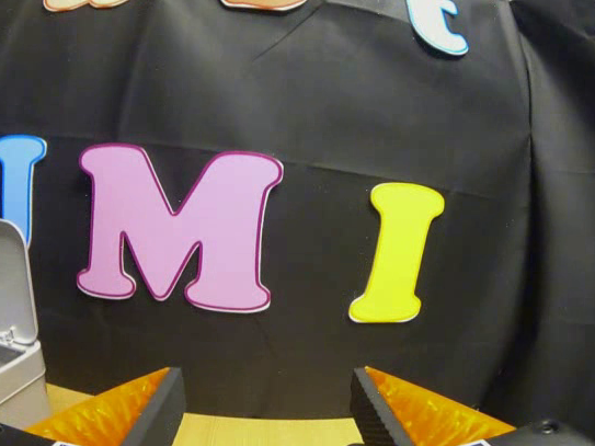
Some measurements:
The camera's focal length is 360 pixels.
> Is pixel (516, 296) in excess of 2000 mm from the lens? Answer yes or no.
No
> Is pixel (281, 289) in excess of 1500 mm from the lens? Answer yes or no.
No
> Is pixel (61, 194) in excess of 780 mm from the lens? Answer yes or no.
No
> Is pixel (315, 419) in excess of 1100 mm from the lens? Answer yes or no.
No
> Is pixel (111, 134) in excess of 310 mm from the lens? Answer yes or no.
Yes
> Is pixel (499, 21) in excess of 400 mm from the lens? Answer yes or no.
Yes
